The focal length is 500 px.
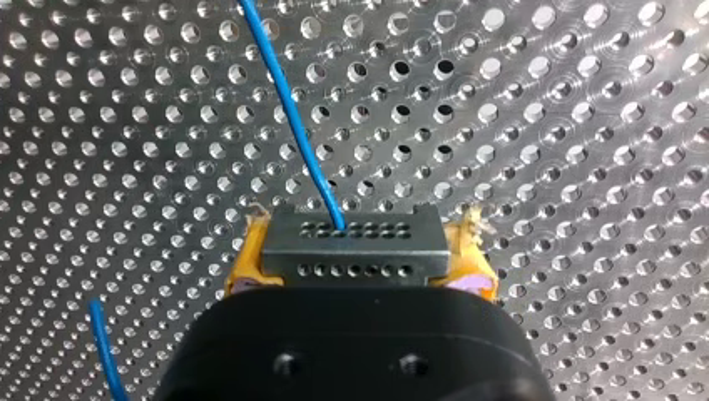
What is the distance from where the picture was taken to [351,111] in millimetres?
245

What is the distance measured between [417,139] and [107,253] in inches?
8.64

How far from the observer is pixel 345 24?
0.738 ft

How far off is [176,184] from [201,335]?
0.230 metres

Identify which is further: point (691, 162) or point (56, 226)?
point (56, 226)

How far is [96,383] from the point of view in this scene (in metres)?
0.409

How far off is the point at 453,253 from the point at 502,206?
143 mm

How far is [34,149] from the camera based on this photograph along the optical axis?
303 mm

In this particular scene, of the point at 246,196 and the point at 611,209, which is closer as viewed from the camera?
the point at 611,209

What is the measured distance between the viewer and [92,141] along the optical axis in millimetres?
287

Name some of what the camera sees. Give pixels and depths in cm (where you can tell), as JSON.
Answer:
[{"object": "blue cable", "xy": [288, 109]}, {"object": "perforated table", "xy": [587, 126], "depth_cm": 22.5}, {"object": "connector", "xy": [351, 243], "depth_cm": 11.6}]

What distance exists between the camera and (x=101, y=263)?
0.338 metres

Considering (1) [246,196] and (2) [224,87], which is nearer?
(2) [224,87]

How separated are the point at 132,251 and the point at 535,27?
26.7 cm

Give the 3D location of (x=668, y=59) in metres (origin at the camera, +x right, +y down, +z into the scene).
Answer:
(0.129, -0.060, 0.205)

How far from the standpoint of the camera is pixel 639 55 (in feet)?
0.678

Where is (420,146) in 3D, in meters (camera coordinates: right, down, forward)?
(0.033, -0.030, 0.246)

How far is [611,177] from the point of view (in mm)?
234
